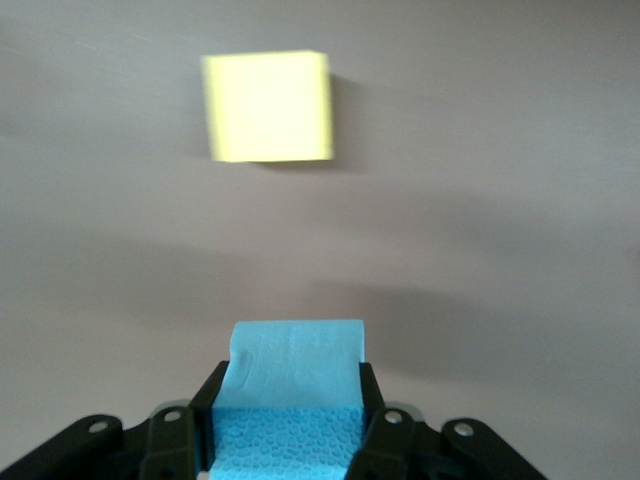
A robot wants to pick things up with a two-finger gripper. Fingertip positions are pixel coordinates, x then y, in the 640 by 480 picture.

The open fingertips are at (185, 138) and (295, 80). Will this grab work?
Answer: No

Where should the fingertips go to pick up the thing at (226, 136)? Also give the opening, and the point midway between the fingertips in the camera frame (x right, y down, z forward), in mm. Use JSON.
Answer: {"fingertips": [[211, 115], [343, 110]], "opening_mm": 88, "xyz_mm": [-30, -85, 254]}

